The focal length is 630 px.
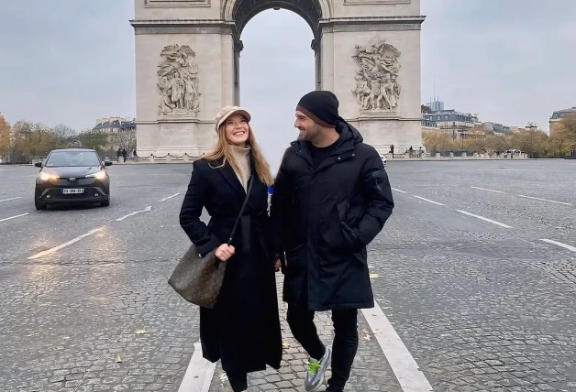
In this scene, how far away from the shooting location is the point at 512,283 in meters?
5.68

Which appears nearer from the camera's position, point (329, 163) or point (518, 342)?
point (329, 163)

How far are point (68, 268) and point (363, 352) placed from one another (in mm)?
3921

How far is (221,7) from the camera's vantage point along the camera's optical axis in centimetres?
3941

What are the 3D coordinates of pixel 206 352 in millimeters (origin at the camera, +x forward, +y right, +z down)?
(3150, -403, 777)

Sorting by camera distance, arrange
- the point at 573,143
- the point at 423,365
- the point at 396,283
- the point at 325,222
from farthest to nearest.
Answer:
the point at 573,143, the point at 396,283, the point at 423,365, the point at 325,222

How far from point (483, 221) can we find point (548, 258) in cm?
353

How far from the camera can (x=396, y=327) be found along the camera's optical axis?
14.4 ft

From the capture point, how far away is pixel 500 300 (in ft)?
16.6

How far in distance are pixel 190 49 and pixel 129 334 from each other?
36.3 m

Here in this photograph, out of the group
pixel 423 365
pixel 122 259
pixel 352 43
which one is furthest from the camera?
pixel 352 43

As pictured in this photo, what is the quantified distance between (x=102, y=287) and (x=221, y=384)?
2728mm

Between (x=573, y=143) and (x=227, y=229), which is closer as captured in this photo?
(x=227, y=229)

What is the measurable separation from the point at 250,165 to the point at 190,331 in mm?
1697

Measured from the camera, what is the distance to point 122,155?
51469 mm

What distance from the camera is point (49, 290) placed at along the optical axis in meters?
5.63

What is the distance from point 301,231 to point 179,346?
144 centimetres

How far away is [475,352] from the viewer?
3.82 metres

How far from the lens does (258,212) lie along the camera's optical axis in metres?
3.07

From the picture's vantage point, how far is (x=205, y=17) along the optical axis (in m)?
39.1

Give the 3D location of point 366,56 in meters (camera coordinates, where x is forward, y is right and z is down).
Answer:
(38.47, 4.76, -8.49)

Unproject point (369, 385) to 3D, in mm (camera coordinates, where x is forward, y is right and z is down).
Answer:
(3375, 432, 1008)
